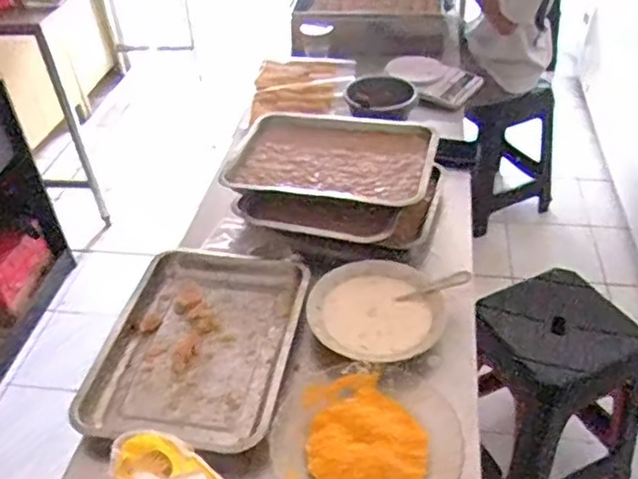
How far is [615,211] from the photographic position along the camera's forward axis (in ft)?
7.704

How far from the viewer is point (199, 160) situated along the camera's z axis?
2.534m

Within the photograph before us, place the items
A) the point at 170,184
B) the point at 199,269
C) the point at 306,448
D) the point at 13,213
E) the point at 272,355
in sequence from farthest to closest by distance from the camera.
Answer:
the point at 170,184
the point at 13,213
the point at 199,269
the point at 272,355
the point at 306,448

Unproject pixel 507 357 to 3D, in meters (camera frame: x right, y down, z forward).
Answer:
(0.412, 0.259, 1.390)

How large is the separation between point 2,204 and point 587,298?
5.201 ft

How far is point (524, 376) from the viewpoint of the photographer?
54.83 inches

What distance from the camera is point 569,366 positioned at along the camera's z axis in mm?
1333

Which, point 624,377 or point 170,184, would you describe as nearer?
point 624,377

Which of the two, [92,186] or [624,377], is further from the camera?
[92,186]

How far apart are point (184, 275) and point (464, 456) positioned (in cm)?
49.3

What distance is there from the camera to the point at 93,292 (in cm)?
208.7

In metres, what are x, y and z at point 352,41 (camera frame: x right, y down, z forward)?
(0.078, -0.460, 1.477)

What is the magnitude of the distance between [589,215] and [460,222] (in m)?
1.559

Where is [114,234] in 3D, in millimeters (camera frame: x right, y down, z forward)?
(-747, -17, 2319)

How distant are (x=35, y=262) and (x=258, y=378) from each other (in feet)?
4.639

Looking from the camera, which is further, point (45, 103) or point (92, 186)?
point (45, 103)

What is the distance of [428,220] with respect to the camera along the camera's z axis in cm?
104.9

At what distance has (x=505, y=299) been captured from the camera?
1.370 meters

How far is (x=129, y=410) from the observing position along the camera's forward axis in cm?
82.3

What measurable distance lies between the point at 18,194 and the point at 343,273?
1359 mm

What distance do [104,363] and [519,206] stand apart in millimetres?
1608

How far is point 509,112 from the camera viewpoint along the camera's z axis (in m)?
2.010

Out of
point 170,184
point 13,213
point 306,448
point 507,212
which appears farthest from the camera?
point 170,184
